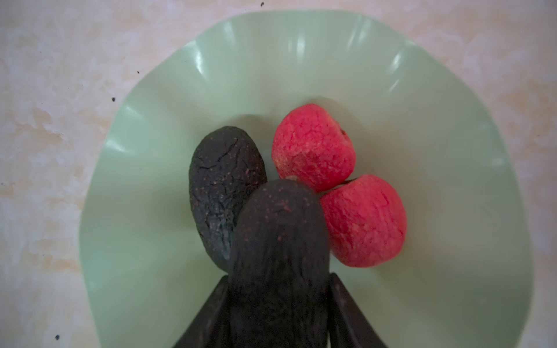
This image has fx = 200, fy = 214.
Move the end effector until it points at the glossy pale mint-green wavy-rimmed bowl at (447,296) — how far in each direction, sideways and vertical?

Slide 0.090 meters to the right and 0.012 meters down.

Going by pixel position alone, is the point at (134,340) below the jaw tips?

Yes.

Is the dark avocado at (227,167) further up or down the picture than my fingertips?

The dark avocado at (227,167) is further up in the picture.

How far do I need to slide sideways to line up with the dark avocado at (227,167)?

0.028 meters to the left, roughly.

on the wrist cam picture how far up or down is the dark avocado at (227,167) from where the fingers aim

I'd say 0.038 meters up.

